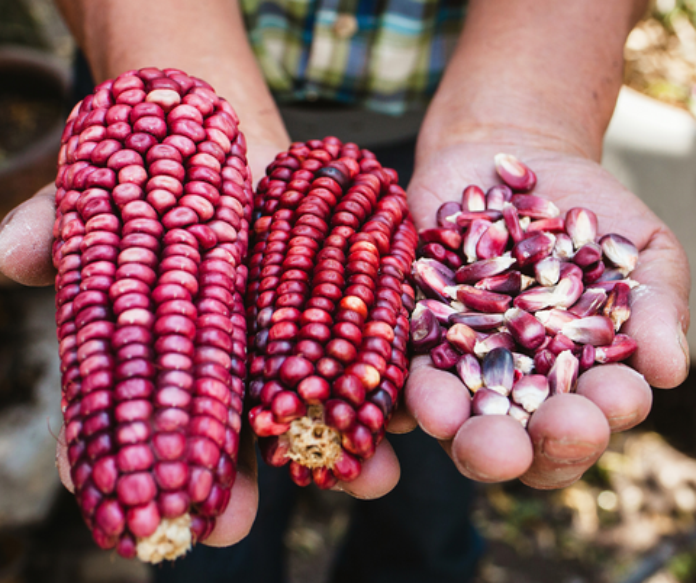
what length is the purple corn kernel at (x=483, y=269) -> Somewhere around 16 mm.
